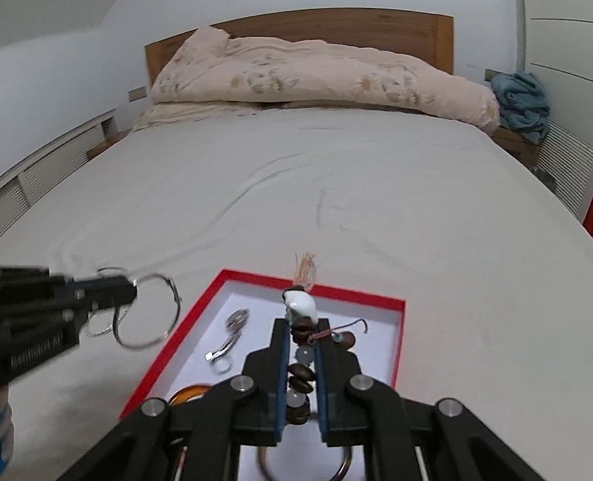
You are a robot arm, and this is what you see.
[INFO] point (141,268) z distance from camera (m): 0.391
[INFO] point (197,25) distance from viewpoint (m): 1.301
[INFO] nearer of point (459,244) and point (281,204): point (459,244)
